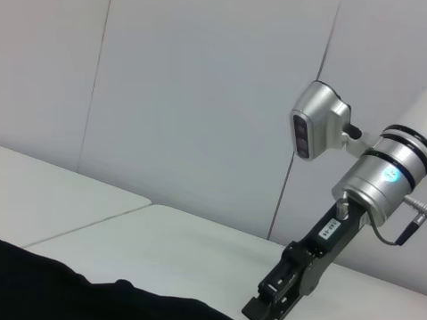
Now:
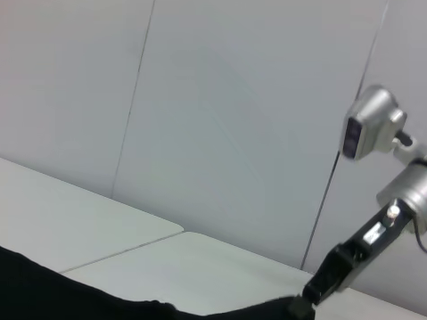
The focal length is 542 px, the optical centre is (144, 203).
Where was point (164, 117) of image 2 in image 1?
[129, 89]
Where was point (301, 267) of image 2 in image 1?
[267, 238]
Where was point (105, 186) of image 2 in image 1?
[71, 161]
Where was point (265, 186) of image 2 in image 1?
[231, 158]
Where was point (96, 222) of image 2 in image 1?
[61, 197]
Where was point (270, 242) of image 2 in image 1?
[236, 213]
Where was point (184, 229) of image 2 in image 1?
[151, 202]
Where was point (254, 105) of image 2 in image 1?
[219, 76]
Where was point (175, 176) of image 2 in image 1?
[141, 149]
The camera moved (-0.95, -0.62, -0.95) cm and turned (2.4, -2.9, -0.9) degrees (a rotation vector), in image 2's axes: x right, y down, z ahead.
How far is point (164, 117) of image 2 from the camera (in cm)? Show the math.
Match in image 1: (129, 89)
Lens distortion: small
With the camera's turn undone = (129, 89) rotated by (-2.4, 2.9, 0.9) degrees = (158, 113)
Shift in x = 158 - 164 = -6 px, too small to triangulate
Depth ≈ 91.7 cm
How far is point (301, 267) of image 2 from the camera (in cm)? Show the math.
Match in image 1: (267, 238)
Lens distortion: small
With the camera's turn undone = (267, 238) rotated by (-2.4, 2.9, 0.9) degrees = (296, 264)
Shift in x = 296 - 301 = -5 px, too small to triangulate
Depth ≈ 84.3 cm
